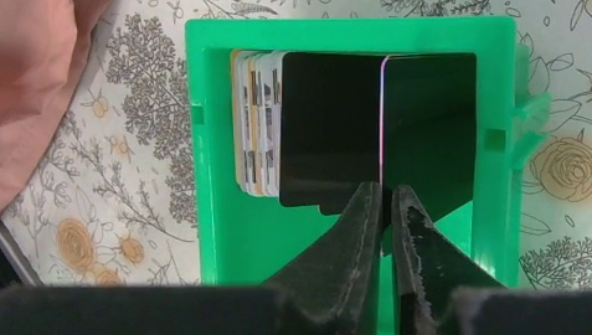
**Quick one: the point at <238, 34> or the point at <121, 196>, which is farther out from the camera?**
the point at <121, 196>

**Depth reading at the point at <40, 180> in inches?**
16.1 in

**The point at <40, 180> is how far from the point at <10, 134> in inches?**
1.4 in

